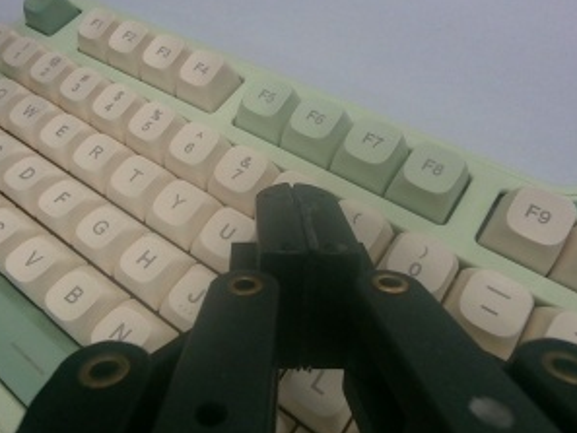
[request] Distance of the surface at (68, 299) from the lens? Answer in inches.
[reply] around 4.3 in
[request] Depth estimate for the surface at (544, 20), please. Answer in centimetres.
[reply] around 21.9 cm
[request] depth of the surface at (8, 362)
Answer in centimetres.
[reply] around 10.2 cm
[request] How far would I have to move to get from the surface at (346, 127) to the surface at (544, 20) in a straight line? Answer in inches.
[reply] around 6.2 in
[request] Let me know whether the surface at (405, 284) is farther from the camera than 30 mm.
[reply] yes
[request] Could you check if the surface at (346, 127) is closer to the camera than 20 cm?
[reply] yes
